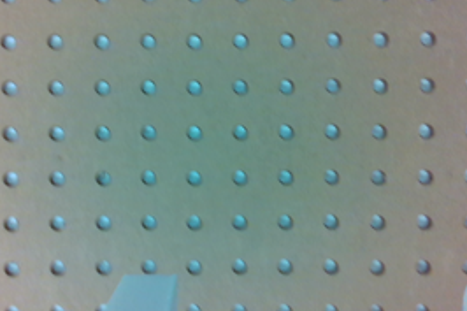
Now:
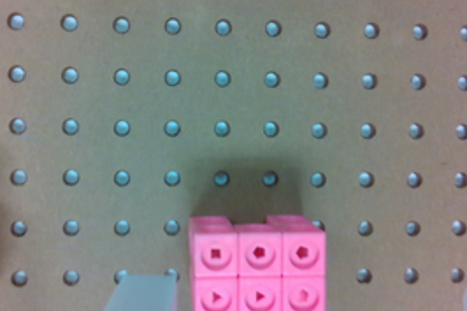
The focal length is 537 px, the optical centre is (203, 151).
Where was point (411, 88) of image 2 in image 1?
out of view
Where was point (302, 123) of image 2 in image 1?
out of view
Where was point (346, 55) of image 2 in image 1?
out of view
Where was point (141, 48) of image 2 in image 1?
[395, 288]
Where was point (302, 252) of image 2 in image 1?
out of view
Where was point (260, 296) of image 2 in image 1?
out of view
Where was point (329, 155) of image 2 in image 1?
out of view
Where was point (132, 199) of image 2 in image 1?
out of view
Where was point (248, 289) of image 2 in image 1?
out of view
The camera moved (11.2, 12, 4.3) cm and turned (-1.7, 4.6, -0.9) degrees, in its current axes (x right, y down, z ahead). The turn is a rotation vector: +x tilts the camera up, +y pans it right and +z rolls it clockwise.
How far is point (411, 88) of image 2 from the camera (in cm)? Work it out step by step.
In image 1: out of view, so can't triangulate
Estimated depth: about 28.2 cm
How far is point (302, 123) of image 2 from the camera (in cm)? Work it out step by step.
In image 1: out of view, so can't triangulate
Estimated depth: about 27.8 cm
